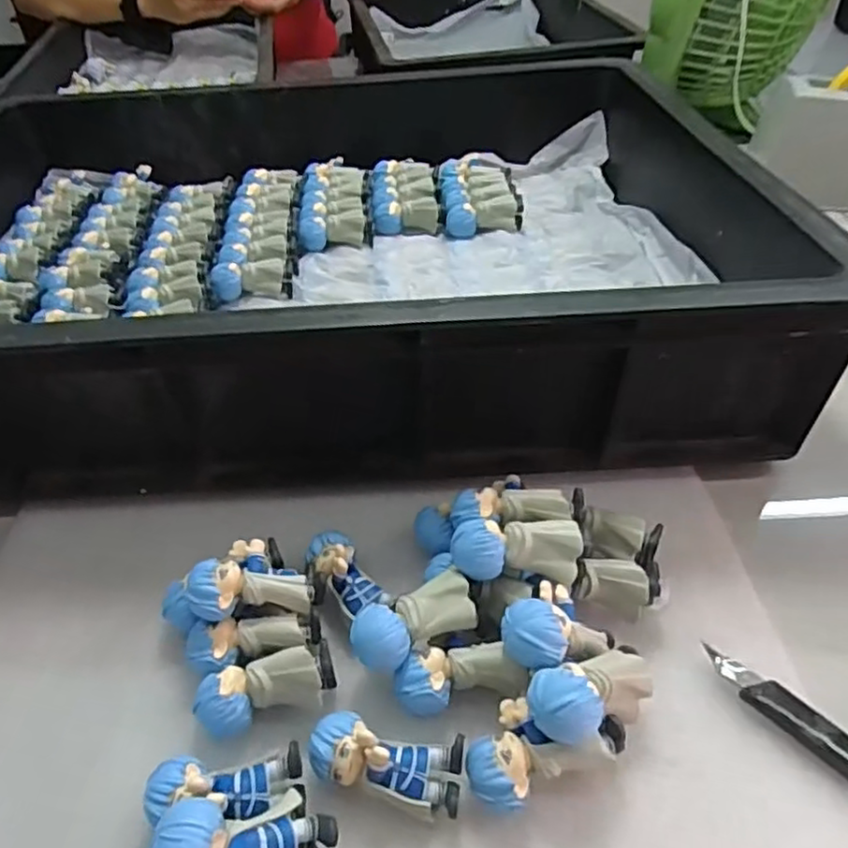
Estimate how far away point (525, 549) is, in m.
0.285
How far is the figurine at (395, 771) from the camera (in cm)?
26.1
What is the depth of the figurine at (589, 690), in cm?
26.0
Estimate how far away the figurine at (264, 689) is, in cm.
28.8
